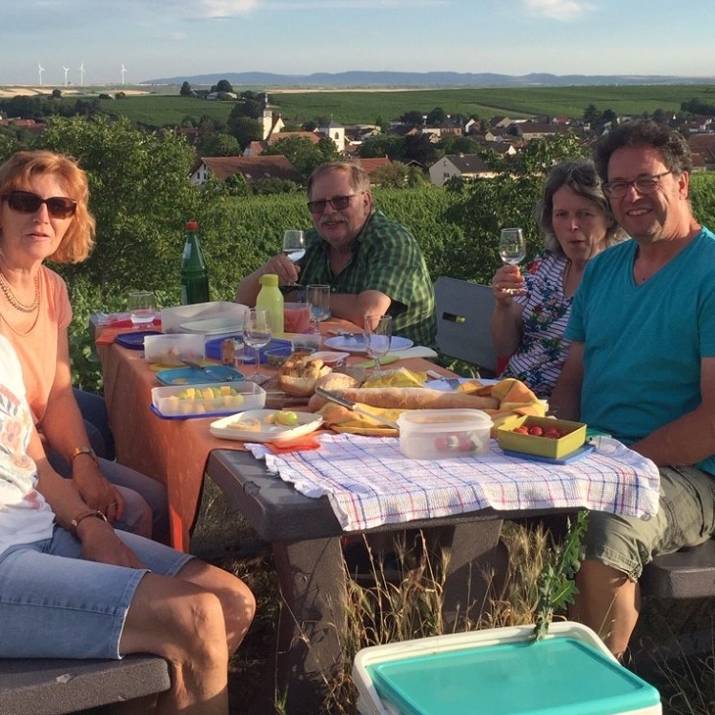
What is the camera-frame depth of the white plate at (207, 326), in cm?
413.7
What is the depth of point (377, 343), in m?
3.40
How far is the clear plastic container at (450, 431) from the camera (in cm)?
240.0
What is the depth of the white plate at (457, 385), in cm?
304.1
